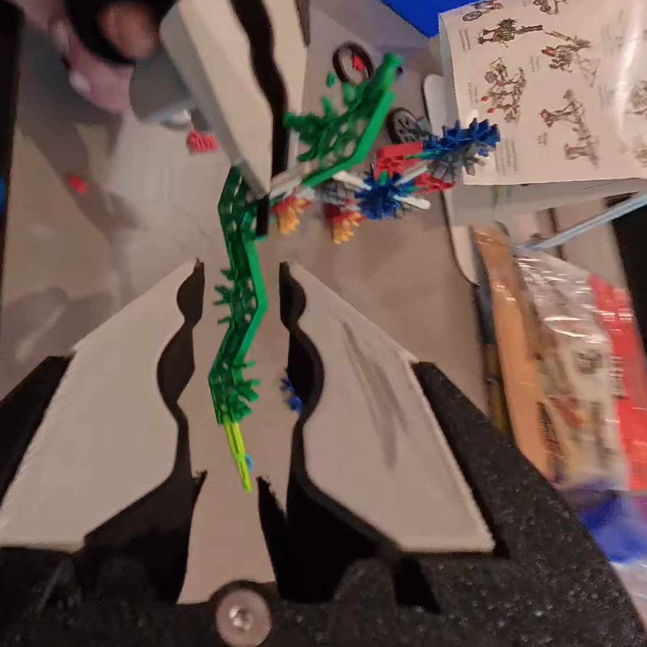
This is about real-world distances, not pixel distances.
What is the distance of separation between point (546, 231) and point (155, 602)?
25.18 inches

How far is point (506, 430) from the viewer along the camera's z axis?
44.5cm

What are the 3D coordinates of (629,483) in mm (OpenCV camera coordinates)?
(324, 174, 585)

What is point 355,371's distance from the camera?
0.312ft

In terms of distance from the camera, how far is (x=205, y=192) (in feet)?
0.96

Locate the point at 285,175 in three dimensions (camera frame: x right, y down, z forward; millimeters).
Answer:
(-15, -51, 163)

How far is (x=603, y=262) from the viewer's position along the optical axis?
70.1 centimetres

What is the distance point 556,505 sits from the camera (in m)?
0.07

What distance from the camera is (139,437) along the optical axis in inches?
2.90

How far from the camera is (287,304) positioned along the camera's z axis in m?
0.13

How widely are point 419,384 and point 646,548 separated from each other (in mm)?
324

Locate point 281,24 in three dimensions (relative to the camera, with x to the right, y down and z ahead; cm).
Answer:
(-1.8, -11.3, 17.7)

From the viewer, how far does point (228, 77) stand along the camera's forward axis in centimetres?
14.9

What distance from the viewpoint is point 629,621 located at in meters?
0.06
